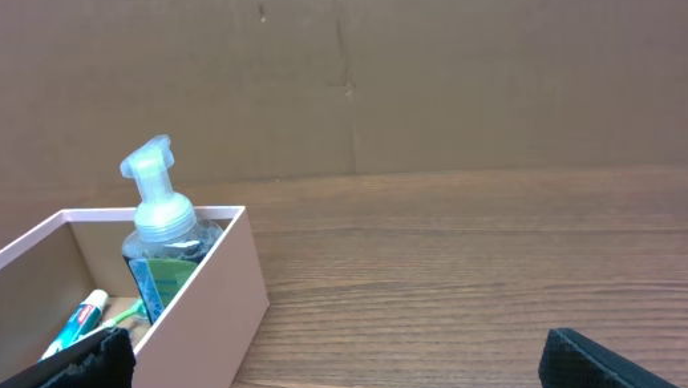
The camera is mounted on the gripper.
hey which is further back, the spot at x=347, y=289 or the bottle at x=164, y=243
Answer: spot at x=347, y=289
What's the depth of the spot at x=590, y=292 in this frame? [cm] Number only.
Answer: 37.0
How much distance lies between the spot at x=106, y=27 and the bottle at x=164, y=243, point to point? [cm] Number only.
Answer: 44.0
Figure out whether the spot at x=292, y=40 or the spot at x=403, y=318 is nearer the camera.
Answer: spot at x=403, y=318
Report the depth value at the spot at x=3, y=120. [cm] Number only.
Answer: 68.5
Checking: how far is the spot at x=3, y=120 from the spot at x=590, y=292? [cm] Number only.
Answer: 85.7
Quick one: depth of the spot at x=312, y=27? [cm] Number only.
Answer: 55.8
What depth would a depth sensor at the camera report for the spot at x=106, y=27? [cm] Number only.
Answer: 59.1
